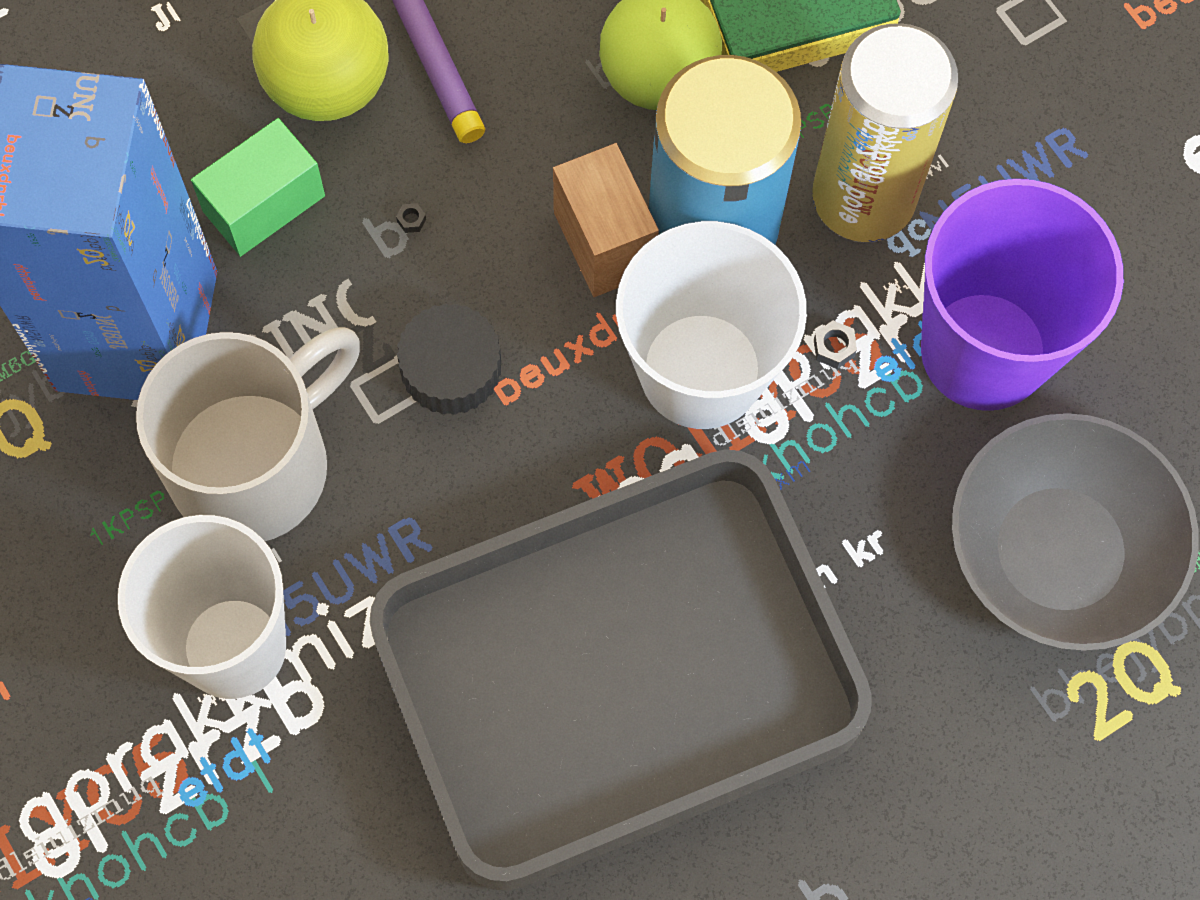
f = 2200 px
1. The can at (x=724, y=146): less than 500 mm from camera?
No.
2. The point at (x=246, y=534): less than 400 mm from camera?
No.
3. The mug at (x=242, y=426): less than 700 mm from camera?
No.
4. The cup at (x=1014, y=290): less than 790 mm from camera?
No.
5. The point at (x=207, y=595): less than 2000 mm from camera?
Yes.
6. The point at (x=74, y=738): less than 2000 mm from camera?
Yes.
